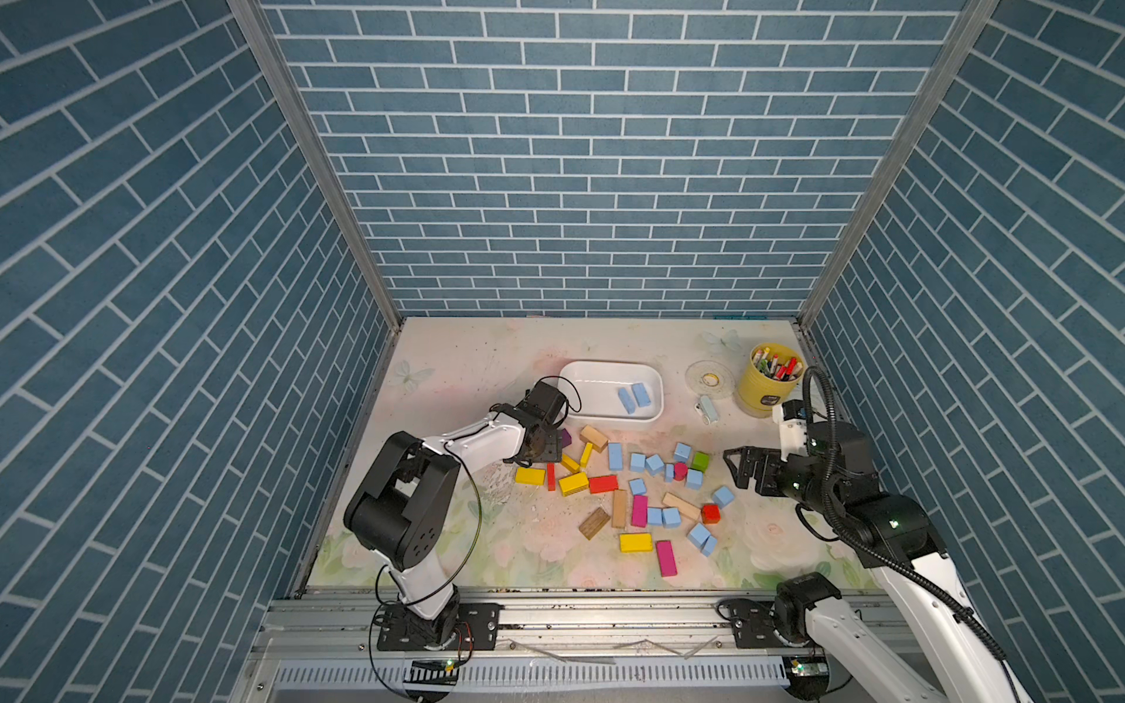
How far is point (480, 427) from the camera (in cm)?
59.7
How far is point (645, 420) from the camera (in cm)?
94.7
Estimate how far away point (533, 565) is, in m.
0.821
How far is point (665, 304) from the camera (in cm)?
123.4
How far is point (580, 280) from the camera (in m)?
1.166
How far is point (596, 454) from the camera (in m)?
0.965
